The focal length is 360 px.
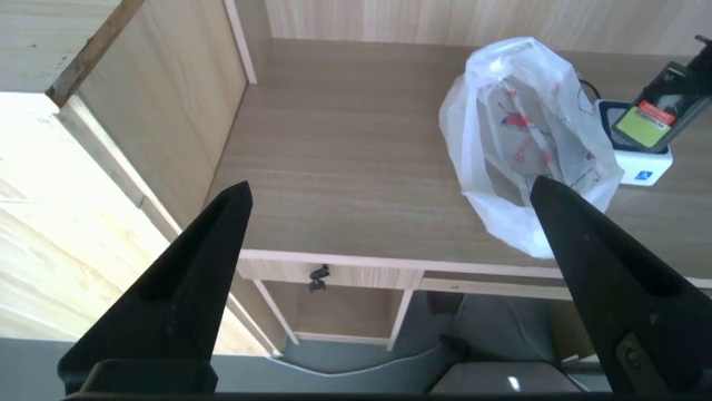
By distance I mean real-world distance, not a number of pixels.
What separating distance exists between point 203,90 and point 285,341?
0.782 meters

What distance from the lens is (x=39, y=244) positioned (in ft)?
1.556

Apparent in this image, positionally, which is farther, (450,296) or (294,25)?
(450,296)

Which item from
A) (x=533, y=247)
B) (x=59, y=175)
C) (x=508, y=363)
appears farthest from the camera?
(x=508, y=363)

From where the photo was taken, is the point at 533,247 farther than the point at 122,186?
Yes

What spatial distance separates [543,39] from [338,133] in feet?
1.413

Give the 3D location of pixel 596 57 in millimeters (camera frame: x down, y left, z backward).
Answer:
(-286, -457, -693)

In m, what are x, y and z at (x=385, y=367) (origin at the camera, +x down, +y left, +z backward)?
(0.434, -0.089, -1.033)

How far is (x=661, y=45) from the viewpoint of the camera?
26.66 inches

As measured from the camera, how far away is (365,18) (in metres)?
0.674

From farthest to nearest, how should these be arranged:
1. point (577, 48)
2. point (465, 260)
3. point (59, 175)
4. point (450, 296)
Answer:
point (450, 296) > point (577, 48) > point (465, 260) > point (59, 175)

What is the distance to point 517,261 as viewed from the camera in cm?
46.2

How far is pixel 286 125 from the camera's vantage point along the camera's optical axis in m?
0.591

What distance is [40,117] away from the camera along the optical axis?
0.275 metres

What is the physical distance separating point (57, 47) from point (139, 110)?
0.080 m

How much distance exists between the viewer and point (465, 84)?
19.84 inches

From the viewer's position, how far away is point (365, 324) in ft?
3.270

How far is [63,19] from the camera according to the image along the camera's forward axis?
30.9 centimetres

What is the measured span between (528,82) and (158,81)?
20.39 inches

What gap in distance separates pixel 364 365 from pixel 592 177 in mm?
795

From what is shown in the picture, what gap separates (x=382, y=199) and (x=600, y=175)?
0.264 m

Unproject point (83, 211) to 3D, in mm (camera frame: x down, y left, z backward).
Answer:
(1, 280, -389)

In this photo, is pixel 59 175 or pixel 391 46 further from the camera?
pixel 391 46
